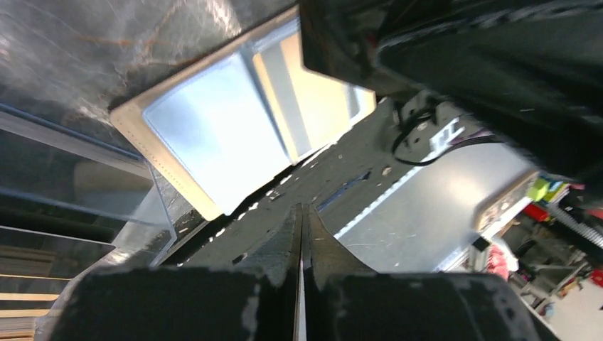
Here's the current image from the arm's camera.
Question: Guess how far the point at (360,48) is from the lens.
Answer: Approx. 12.1 cm

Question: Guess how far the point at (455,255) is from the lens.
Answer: Approx. 62.6 cm

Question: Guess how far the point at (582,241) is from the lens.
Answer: Approx. 345.5 cm

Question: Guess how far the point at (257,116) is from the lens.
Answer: Approx. 19.5 cm

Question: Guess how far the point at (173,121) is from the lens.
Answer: Approx. 16.6 cm

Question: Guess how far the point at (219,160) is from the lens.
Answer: Approx. 19.6 cm

